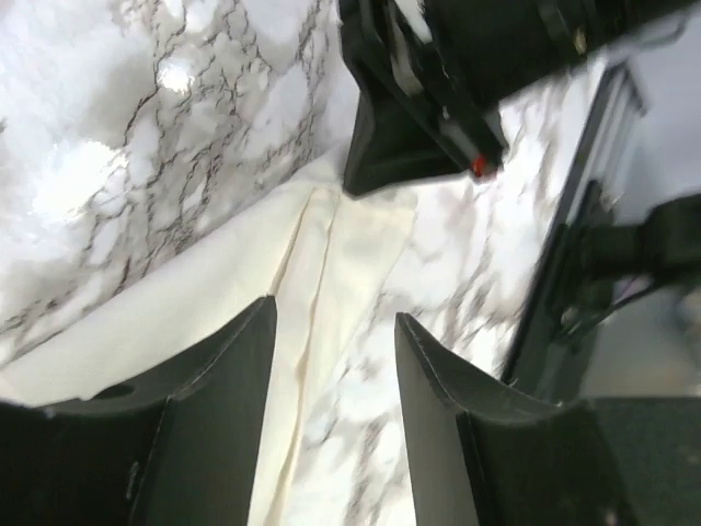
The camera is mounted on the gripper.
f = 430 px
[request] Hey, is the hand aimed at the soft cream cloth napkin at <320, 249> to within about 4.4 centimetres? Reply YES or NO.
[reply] NO.
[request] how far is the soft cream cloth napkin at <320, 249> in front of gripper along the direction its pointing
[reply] About 9.2 centimetres.
